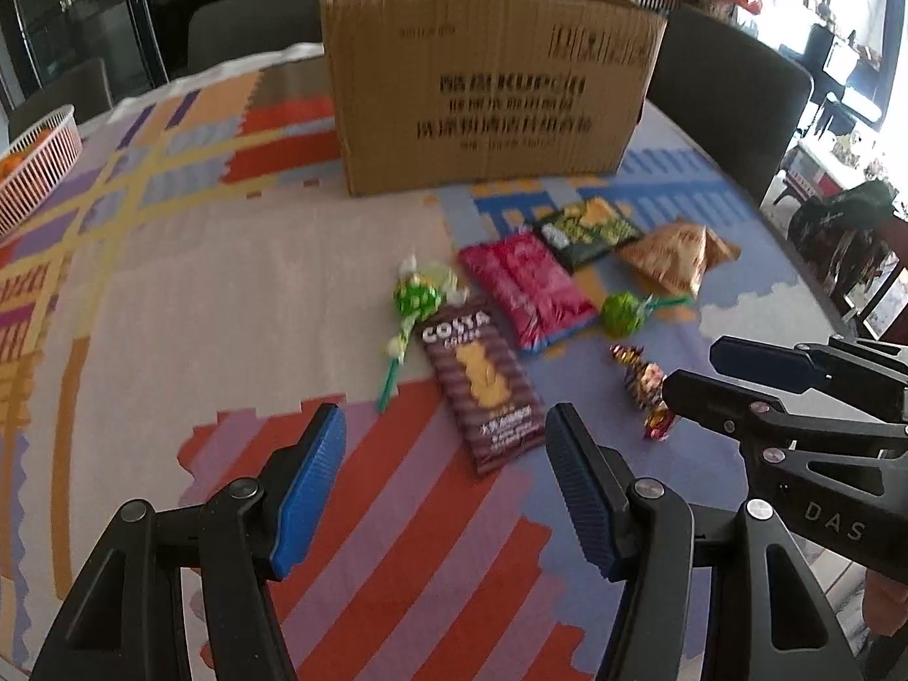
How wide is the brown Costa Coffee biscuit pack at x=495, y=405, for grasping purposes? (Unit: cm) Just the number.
4.0
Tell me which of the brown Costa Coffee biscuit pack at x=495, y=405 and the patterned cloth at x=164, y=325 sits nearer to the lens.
brown Costa Coffee biscuit pack
